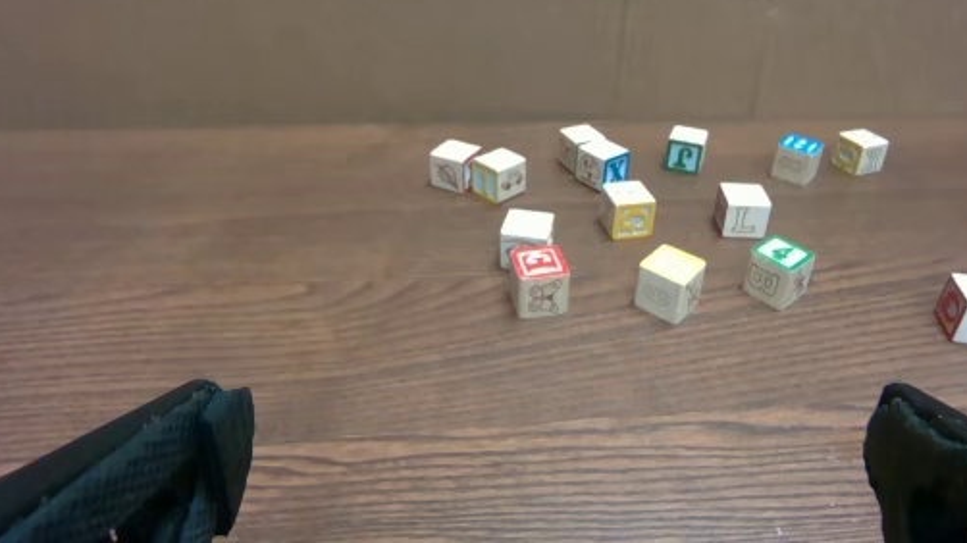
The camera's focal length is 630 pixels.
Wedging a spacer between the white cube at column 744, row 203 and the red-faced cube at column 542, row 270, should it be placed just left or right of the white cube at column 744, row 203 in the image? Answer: left
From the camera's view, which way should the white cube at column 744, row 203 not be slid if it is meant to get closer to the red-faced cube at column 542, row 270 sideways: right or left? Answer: right
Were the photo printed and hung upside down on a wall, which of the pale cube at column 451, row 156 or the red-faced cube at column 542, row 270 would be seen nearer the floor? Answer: the pale cube
